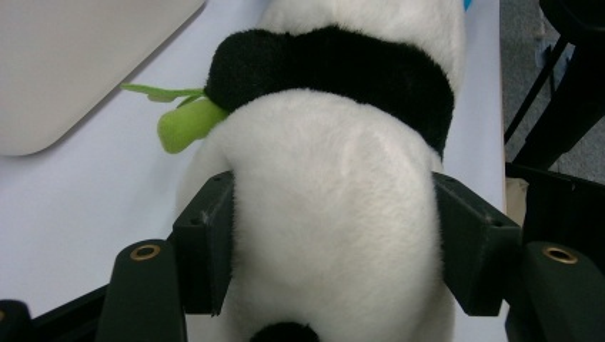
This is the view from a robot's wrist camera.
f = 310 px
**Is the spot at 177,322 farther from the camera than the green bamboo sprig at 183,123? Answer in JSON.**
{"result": false}

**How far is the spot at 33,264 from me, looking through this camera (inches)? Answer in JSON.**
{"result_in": 7.9}

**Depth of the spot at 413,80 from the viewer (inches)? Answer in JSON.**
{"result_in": 5.0}

